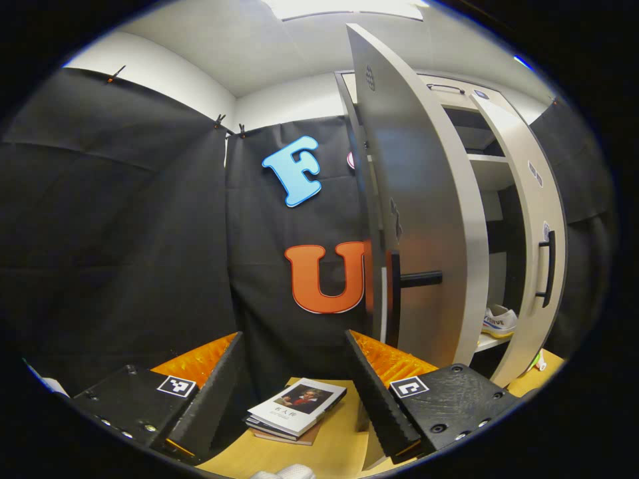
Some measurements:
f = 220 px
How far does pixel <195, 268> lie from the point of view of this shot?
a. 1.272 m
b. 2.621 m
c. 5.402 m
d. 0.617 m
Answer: d
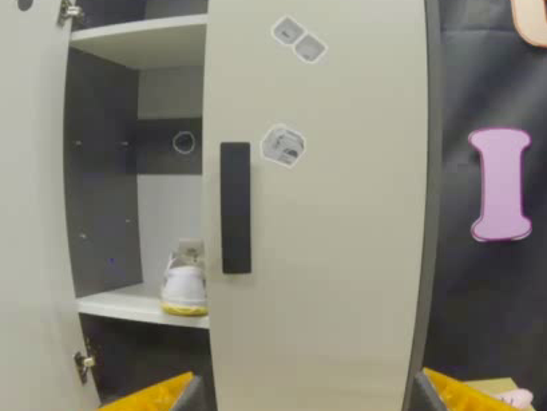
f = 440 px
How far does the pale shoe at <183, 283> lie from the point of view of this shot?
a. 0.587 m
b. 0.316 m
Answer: a
